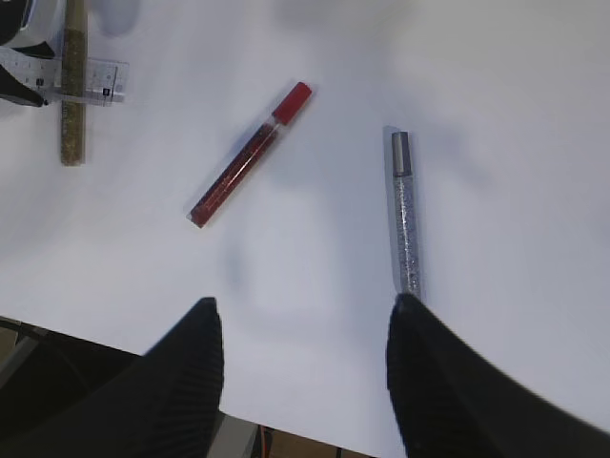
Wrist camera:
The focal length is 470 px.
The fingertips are 23.1 cm off the tabletop.
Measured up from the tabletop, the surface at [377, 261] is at 0.0 cm.
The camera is 35.3 cm above the tabletop.
